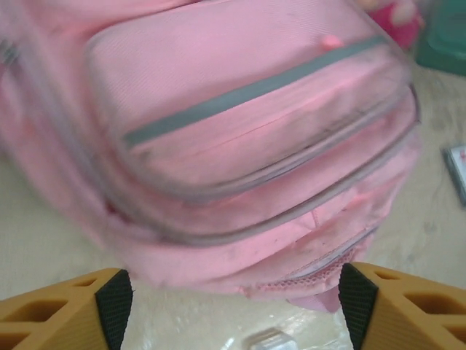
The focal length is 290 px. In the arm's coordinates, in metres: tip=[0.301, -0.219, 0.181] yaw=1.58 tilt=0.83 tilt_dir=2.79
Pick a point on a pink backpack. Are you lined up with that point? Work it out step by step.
Pink backpack: at (228, 142)
Spot straight below the gripper: (181, 273)
Offset right in the picture ≈ 0.019 m
Offset up in the picture ≈ 0.077 m
Picture right, in the arm's axes = (cos(yaw), sin(yaw)) = (cos(1.58), sin(1.58)) = (-0.009, 1.000)
Picture up, in the arm's axes = (-sin(yaw), cos(yaw)) = (-1.000, -0.009)
Move = offset right * picture right + offset up * picture up = 0.019 * (-0.009, 1.000) + 0.077 * (-1.000, -0.009) = (-0.077, 0.018) m
Target = tip + move = (0.301, -0.219) + (-0.077, 0.018) = (0.224, -0.201) m
Length of the move = sqrt((-0.077)^2 + 0.018^2) = 0.079 m
Lined up (within 0.02 m)? 0.079 >= 0.02, so no
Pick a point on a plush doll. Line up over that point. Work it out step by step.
Plush doll: at (398, 17)
Spot straight below the gripper: (181, 273)
Offset right in the picture ≈ 0.247 m
Offset up in the picture ≈ 0.288 m
Picture right, in the arm's axes = (cos(yaw), sin(yaw)) = (cos(1.58), sin(1.58)) = (-0.009, 1.000)
Picture up, in the arm's axes = (-sin(yaw), cos(yaw)) = (-1.000, -0.009)
Move = offset right * picture right + offset up * picture up = 0.247 * (-0.009, 1.000) + 0.288 * (-1.000, -0.009) = (-0.290, 0.244) m
Target = tip + move = (0.301, -0.219) + (-0.290, 0.244) = (0.011, 0.025) m
Length of the move = sqrt((-0.290)^2 + 0.244^2) = 0.379 m
Already lined up (within 0.02 m)? 0.379 >= 0.02, so no
